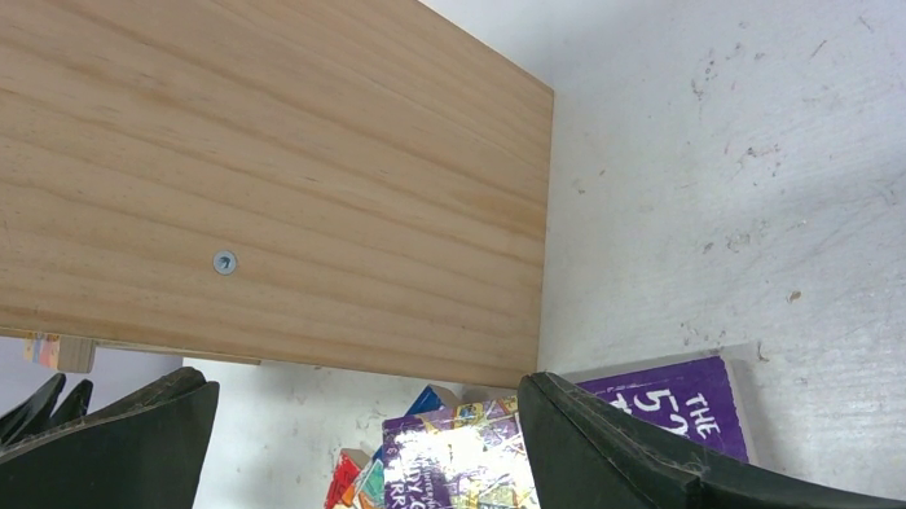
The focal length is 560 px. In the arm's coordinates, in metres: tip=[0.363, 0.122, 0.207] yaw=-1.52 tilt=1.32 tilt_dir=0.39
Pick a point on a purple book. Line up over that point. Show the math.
Purple book: at (678, 395)
Going straight down, the gripper lands at: (677, 416)
Error right in the image: about 0.002 m
Error up in the image: about 0.010 m
Image right, in the arm's axes = (cos(yaw), sin(yaw)) = (cos(-1.52), sin(-1.52)) = (0.051, -0.999)
Image up, in the arm's axes = (-sin(yaw), cos(yaw)) = (0.999, 0.051)
Move = error right * image right + error up * image up = 0.002 * (0.051, -0.999) + 0.010 * (0.999, 0.051) = (0.010, -0.001) m
New position = tip + move = (0.363, 0.122) + (0.010, -0.001) = (0.373, 0.121) m
Distance to move = sqrt(0.010^2 + (-0.001)^2) = 0.010 m
Lined up to begin with (within 0.02 m)? 0.010 < 0.02, so yes
